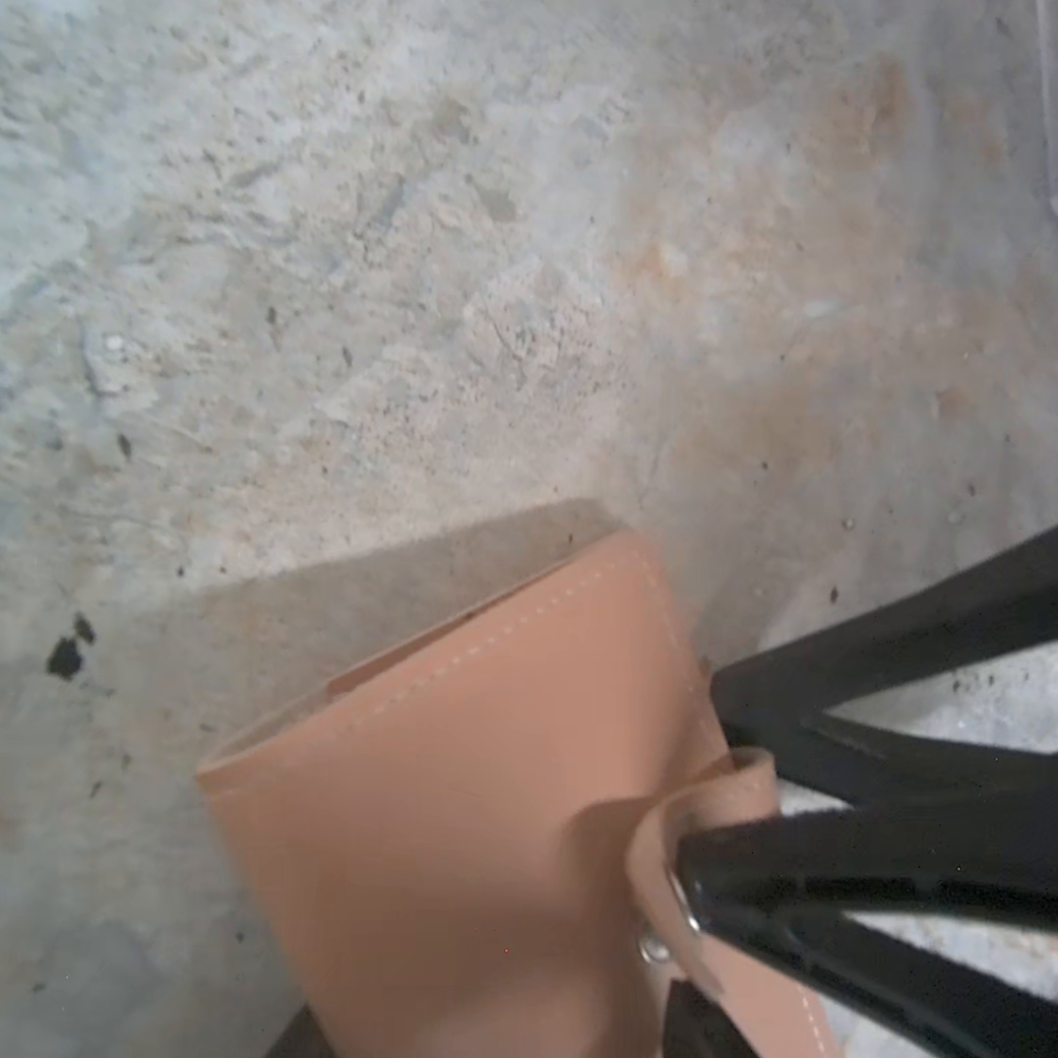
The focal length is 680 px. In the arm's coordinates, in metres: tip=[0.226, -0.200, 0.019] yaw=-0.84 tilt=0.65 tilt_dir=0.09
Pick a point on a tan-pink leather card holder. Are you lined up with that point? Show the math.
Tan-pink leather card holder: at (434, 808)
Going straight down, the gripper lands at: (510, 1014)
Gap right in the picture ≈ -0.013 m
Gap up in the picture ≈ 0.029 m
Picture right, in the arm's axes = (cos(yaw), sin(yaw)) = (cos(-0.84), sin(-0.84)) = (0.667, -0.745)
Picture up, in the arm's axes = (-sin(yaw), cos(yaw)) = (0.745, 0.667)
Move = gap right × picture right + gap up × picture up = -0.013 × (0.667, -0.745) + 0.029 × (0.745, 0.667) = (0.013, 0.029) m
Goal = tip + move = (0.226, -0.200) + (0.013, 0.029) = (0.239, -0.171) m
Length of the move = √(0.013² + 0.029²) = 0.032 m
Lined up (within 0.02 m)? 0.032 ≥ 0.02, so no
